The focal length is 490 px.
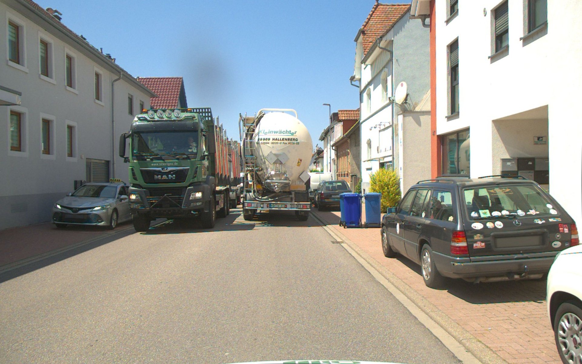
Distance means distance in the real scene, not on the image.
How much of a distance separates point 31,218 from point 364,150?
19.3 meters

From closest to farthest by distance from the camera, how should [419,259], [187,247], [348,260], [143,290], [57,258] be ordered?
[143,290] < [419,259] < [348,260] < [57,258] < [187,247]

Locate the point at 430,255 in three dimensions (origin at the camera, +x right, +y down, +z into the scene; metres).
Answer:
(1.88, 1.02, 6.83)

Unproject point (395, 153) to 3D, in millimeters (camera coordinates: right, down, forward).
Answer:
(4498, -1082, 21999)

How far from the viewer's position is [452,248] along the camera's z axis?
6134mm

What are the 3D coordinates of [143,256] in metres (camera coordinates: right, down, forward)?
(-3.16, 1.53, 10.17)

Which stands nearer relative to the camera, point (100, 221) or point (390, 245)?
point (390, 245)

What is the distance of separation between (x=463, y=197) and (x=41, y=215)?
50.7 ft

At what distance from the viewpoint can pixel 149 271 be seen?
8.22m

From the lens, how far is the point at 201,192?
49.9 ft

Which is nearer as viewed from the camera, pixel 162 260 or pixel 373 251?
pixel 162 260

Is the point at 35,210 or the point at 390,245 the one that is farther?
the point at 35,210

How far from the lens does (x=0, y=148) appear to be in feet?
47.9

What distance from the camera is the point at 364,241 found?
469 inches

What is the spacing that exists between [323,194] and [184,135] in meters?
8.88

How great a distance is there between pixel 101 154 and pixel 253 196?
1056 cm

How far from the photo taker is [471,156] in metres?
13.3

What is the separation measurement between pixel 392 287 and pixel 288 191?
1216 cm

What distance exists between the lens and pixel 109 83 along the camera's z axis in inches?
970

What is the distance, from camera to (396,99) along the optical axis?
21.9 meters

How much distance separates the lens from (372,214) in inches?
606

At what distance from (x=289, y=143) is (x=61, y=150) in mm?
9110

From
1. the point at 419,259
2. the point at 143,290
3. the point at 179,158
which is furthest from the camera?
the point at 179,158
